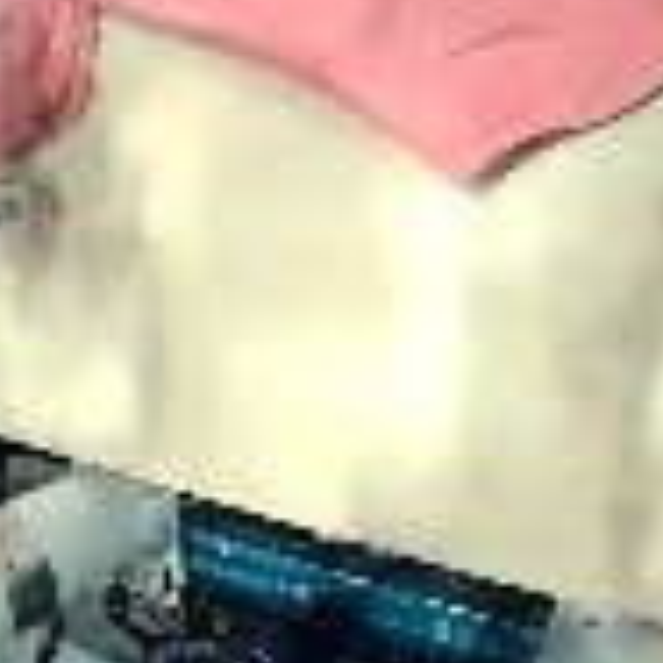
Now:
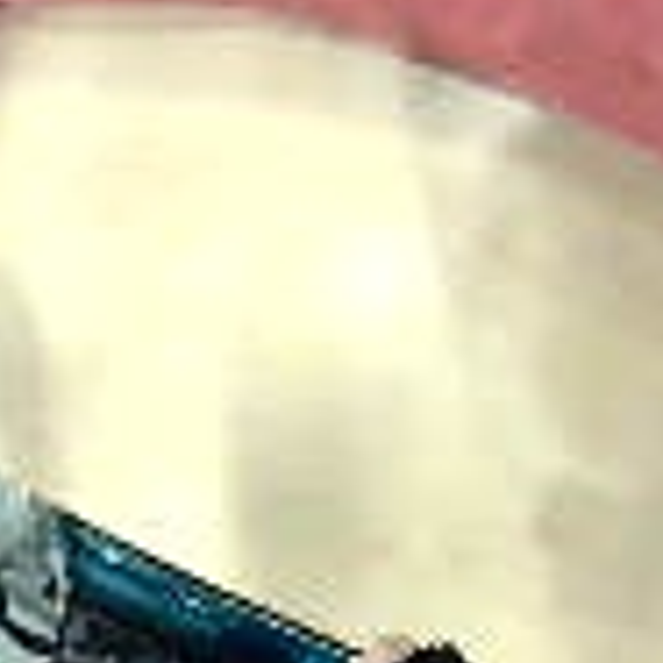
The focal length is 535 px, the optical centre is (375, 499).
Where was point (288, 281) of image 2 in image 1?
[373, 333]
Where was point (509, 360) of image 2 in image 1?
[497, 362]
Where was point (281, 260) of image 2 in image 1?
[369, 321]
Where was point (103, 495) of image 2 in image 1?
[243, 483]
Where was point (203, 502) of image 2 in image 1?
[319, 474]
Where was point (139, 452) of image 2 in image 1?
[274, 447]
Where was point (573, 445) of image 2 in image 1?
[537, 403]
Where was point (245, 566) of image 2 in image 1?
[348, 514]
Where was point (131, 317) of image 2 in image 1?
[272, 360]
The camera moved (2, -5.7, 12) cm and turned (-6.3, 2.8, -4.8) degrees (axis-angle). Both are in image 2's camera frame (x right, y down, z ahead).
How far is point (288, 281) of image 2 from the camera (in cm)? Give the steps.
In image 1: (373, 333)
Lens distortion: too large to triangulate
Depth: about 15.1 cm
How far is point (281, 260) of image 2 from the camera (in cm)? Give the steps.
In image 1: (369, 321)
Lens distortion: too large to triangulate
Depth: about 14.9 cm
